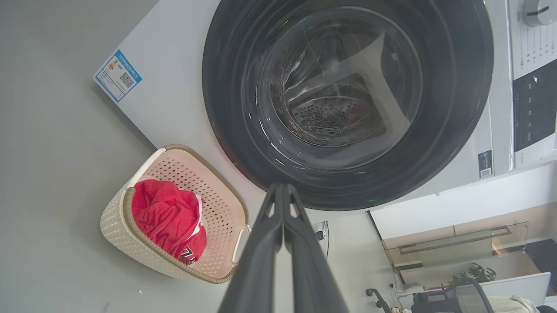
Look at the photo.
Of the two, the spot at pixel (488,131) and the spot at pixel (449,52), the one nearest the camera is the spot at pixel (449,52).
Along the camera's viewing axis, the spot at pixel (470,121) is 12.2 inches out.
A straight line from the door @ (453,108) to the spot at pixel (488,131) would be 3.7 inches long.
The distance from the camera to the spot at pixel (73,106) exceeds that to the door @ (453,108) by 3.1 inches.
The camera is separated from the spot at pixel (190,144) by 18.3 inches.
The spot at pixel (80,259) has a depth from the camera of 12.9 inches.
